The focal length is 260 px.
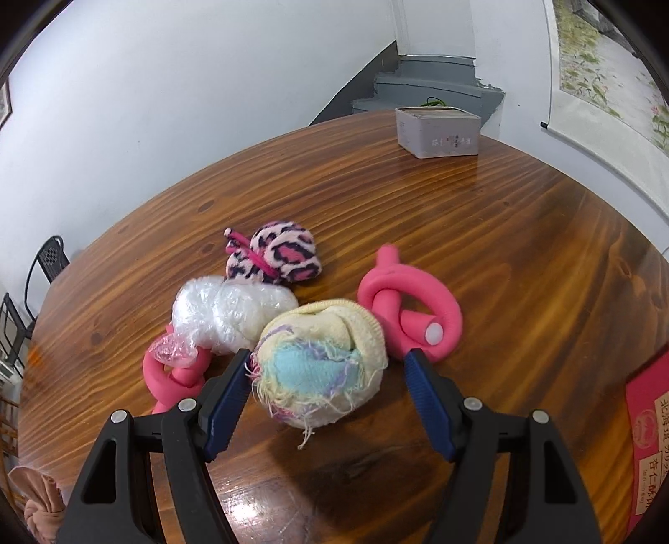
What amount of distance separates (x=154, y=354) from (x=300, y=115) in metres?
1.732

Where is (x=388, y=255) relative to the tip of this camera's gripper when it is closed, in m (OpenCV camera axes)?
(0.037, -0.056, 0.033)

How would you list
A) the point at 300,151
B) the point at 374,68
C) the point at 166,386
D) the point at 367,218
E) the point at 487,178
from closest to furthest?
the point at 166,386 → the point at 367,218 → the point at 487,178 → the point at 300,151 → the point at 374,68

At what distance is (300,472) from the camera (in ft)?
0.336

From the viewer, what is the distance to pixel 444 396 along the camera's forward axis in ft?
0.250

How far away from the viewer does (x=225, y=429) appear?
0.243ft

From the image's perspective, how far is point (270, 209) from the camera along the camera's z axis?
26.5 cm

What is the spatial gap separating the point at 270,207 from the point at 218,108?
1457mm

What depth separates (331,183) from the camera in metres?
0.280

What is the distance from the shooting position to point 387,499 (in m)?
0.086

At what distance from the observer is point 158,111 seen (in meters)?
0.998

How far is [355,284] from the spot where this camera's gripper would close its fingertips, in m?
0.062

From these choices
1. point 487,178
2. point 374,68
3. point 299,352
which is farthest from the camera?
point 374,68

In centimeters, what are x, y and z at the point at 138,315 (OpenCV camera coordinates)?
(-18.5, 2.9, 19.9)

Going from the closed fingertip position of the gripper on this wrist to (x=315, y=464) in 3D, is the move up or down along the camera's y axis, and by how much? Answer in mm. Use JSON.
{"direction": "down", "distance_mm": 52}

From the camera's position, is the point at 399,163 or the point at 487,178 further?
the point at 399,163

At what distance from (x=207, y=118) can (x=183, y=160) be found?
1.006 ft

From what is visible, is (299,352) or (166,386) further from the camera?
(166,386)

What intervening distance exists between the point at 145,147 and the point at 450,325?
1.763 meters

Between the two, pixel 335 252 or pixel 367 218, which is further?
pixel 367 218

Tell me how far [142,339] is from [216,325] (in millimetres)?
118

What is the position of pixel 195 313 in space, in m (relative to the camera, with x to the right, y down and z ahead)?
(-0.073, 0.015, 0.127)

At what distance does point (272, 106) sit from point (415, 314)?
5.521ft

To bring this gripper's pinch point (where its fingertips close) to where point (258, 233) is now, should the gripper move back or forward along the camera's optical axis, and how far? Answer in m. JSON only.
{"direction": "forward", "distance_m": 0.043}

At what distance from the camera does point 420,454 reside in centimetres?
9.9

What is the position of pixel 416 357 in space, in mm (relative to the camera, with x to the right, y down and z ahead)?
(37, 31, 102)

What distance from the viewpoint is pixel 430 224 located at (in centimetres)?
20.4
